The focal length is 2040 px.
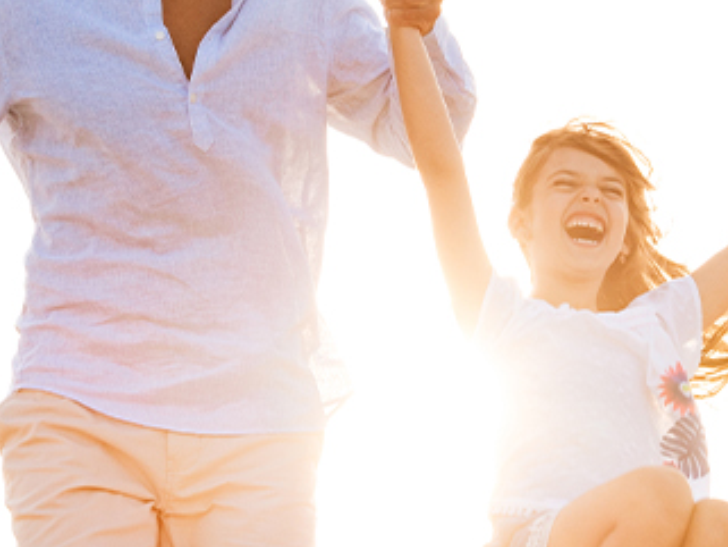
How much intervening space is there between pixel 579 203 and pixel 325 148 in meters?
0.71

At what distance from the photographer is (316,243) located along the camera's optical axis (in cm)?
431

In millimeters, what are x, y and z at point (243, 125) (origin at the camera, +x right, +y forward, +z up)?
(-230, 4091, 287)

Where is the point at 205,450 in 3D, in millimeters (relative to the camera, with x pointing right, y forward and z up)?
(-304, 4038, -344)

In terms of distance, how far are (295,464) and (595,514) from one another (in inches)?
23.9

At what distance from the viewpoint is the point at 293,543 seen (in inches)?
161

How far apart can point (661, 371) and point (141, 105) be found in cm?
132

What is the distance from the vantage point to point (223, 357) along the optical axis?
4015mm

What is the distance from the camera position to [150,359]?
400 cm

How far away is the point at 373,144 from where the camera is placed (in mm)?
4546

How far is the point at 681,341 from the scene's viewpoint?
4587 millimetres

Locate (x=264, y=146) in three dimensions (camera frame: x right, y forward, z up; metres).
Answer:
(-0.19, 4.12, 0.25)

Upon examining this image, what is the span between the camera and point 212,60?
4.08 m

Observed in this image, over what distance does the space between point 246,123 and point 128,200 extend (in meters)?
0.28

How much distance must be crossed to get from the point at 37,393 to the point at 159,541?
0.38 meters

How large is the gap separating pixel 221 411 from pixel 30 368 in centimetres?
38

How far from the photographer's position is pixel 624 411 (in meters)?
4.51

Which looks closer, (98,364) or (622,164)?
(98,364)

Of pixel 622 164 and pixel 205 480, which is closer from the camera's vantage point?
pixel 205 480

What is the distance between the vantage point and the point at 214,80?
4073mm
